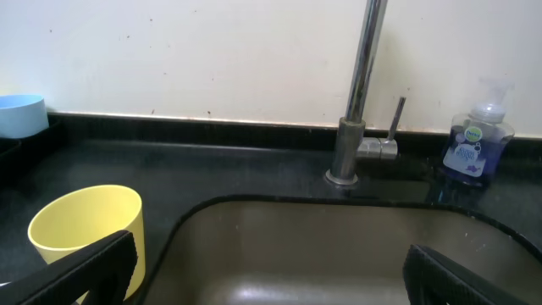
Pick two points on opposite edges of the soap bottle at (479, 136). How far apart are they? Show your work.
Actual size: about 14.6 cm
Edge pixels: (466, 183), (496, 80)
Size in pixels = sqrt((496 - 466)^2 + (183 - 80)^2) = 107 px
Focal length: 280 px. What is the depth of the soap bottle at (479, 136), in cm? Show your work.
Depth = focal length * actual size / size in pixels = 280 * 14.6 / 107 = 38.2 cm
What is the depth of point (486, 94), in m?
0.382
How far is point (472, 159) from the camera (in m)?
0.392
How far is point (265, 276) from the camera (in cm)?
31.2
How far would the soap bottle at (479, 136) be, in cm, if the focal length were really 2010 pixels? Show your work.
Depth = focal length * actual size / size in pixels = 2010 * 14.6 / 107 = 274.3 cm
